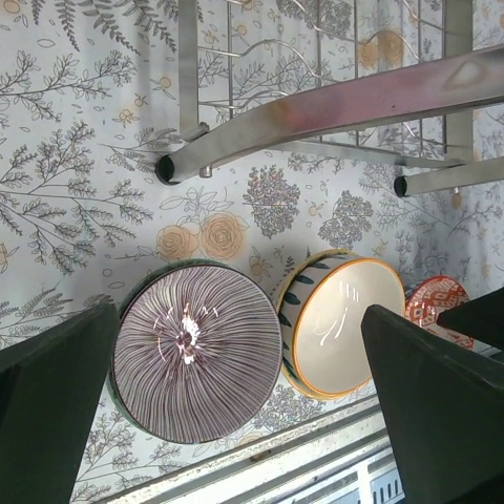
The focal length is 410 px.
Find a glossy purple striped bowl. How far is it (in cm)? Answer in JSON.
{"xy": [195, 368], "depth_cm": 29.9}
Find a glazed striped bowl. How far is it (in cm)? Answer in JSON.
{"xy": [337, 361], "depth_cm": 34.5}
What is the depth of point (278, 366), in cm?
27.8
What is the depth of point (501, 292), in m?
0.377
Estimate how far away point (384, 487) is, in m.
0.442
